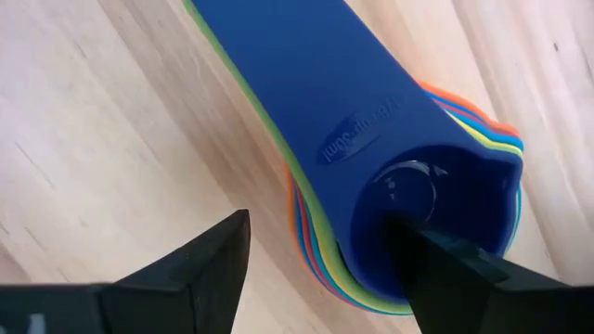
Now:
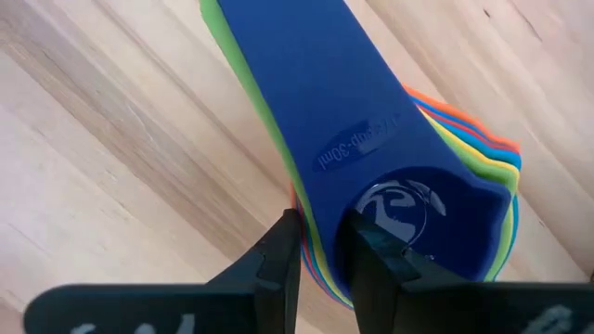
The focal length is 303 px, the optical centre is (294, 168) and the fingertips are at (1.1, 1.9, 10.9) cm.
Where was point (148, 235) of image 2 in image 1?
[169, 186]
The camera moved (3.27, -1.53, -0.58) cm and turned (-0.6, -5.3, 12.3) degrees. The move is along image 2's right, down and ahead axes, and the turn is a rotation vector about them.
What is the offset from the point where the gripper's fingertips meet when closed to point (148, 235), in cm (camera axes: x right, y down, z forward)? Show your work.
Match in image 1: (169, 186)
Lens distortion: small
With the camera's turn undone = (169, 186) rotated by (0.6, 5.3, -12.3) degrees = (207, 205)
Shift in x = 207 − 148 = 59 px
Pixels from centre = 207 − 294 = -87 px
Depth = (focal length × move right − pixels from centre × move ahead) ÷ shift = (303 × 3.27 − (-87) × (-0.58)) ÷ 59 = (990.81 − 50.46) ÷ 59 = 940.35 ÷ 59 = 15.9 cm
Right of the camera = (x − centre x) × depth ÷ focal length = (148 − 294) × 15.9 ÷ 303 = -7.7 cm
Down from the camera = (y − centre y) × depth ÷ focal length = (235 − 168) × 15.9 ÷ 303 = 3.5 cm
From the fingertips = (right, down, depth) − fingertips = (-7.7, 3.5, 15.9) − (1.1, 1.9, 10.9) = (-8.8, 1.6, 5.0) cm
If I closed now, would that point be between the fingertips? no
